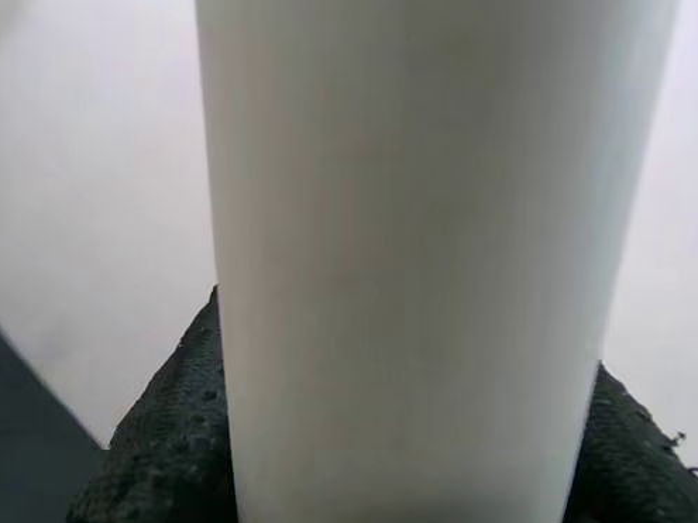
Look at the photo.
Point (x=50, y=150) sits 742 mm from the camera.
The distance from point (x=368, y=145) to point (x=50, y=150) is 815 mm.
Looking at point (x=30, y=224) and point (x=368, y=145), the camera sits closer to point (x=368, y=145).
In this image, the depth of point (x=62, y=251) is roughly 721 mm.
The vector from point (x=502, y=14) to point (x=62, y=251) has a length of 777 mm.
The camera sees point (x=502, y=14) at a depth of 46 mm.
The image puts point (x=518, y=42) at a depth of 47 mm.
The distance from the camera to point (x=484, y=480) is 60 mm.
